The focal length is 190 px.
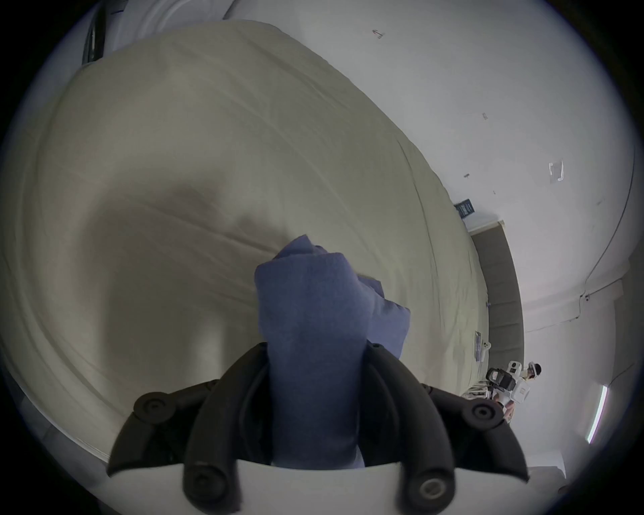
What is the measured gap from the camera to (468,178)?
94.8 centimetres

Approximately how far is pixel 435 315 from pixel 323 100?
0.528 m

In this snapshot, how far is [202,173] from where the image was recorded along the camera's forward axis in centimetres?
13.8

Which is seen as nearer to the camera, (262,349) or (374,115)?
(262,349)

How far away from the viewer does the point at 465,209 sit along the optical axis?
117.9 cm

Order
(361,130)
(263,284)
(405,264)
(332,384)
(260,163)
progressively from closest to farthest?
(332,384)
(263,284)
(260,163)
(405,264)
(361,130)

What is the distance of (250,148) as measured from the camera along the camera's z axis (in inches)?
6.89

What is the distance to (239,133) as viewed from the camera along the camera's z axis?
0.170 meters

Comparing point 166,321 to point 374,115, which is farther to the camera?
point 374,115

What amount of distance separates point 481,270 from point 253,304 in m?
1.567

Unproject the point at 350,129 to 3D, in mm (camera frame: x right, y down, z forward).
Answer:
(58, -270, 337)

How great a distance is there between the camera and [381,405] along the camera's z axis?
5.9cm

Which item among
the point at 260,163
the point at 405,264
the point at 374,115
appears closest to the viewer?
the point at 260,163

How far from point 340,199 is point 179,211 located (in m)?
0.190

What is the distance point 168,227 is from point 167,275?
0.037m

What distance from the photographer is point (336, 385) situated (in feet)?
0.254

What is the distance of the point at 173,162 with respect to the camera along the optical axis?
120 mm

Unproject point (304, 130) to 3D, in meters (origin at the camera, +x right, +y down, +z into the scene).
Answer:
(-0.027, -0.188, 0.239)

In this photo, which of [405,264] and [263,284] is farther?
[405,264]

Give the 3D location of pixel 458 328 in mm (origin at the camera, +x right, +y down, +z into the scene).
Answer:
(442, 227, 490)

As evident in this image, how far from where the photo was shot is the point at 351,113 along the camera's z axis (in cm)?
37.5

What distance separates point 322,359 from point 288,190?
0.169 metres

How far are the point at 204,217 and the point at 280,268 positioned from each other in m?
0.089
